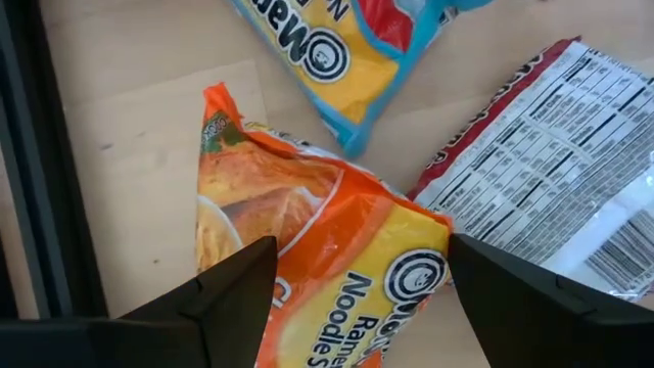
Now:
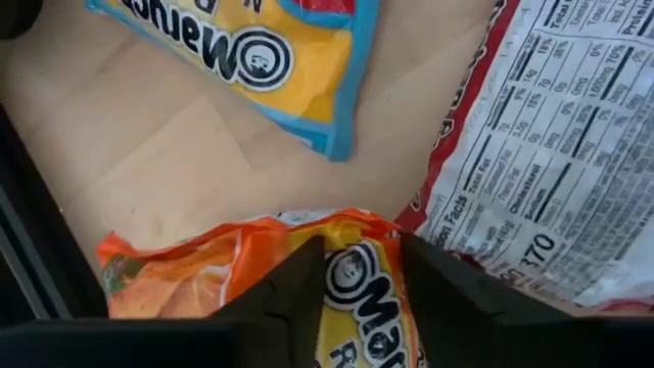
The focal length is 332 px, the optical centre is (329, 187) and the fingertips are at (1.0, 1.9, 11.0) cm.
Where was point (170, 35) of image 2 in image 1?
[256, 5]
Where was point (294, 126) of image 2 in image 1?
[330, 116]
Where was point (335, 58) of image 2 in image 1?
[381, 79]
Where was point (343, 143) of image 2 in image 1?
[360, 144]
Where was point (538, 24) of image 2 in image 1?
[526, 112]
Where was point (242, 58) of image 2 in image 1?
[311, 50]
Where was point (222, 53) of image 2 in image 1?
[298, 39]
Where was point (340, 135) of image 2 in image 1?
[360, 137]
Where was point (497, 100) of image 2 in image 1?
[483, 152]
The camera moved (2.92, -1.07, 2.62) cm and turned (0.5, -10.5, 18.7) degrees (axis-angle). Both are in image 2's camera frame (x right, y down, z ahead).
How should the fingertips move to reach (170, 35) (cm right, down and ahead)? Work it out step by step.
In image 1: (256, 5)
Lens distortion: small
Without the rotation = (256, 5) rotated by (-0.5, 10.5, -18.7) degrees = (266, 37)
Parallax in x = 266 - 170 = 96 px
Pixels from centre = 266 - 329 = -63 px
Depth = (focal length × move right - pixels from centre × move ahead) / parallax = (332 × 2.92 - (-63) × 2.62) / 96 = (969.44 - (-165.06)) / 96 = 1134.5 / 96 = 11.8 cm
Right of the camera = (x - centre x) × depth / focal length = (170 - 329) × 11.8 / 332 = -5.7 cm
Down from the camera = (y - centre y) × depth / focal length = (35 - 187) × 11.8 / 332 = -5.4 cm
Offset = (right, down, depth) - fingertips = (-5.7, -5.4, 11.8) - (1.0, 1.9, 11.0) = (-6.7, -7.3, 0.8) cm
Between the fingers? no
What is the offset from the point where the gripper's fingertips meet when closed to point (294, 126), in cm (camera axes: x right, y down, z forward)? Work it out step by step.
In image 1: (330, 116)
Lens distortion: small
Without the rotation = (330, 116) rotated by (-0.5, 10.5, -18.7) degrees = (368, 112)
Parallax in x = 368 - 294 = 74 px
Pixels from centre = 368 - 329 = 39 px
Depth = (focal length × move right - pixels from centre × move ahead) / parallax = (332 × 2.92 - 39 × 2.62) / 74 = (969.44 - 102.18) / 74 = 867.26 / 74 = 11.7 cm
Right of the camera = (x - centre x) × depth / focal length = (294 - 329) × 11.7 / 332 = -1.2 cm
Down from the camera = (y - centre y) × depth / focal length = (126 - 187) × 11.7 / 332 = -2.1 cm
Offset = (right, down, depth) - fingertips = (-1.2, -2.1, 11.7) - (1.0, 1.9, 11.0) = (-2.2, -4.0, 0.7) cm
Between the fingers? no
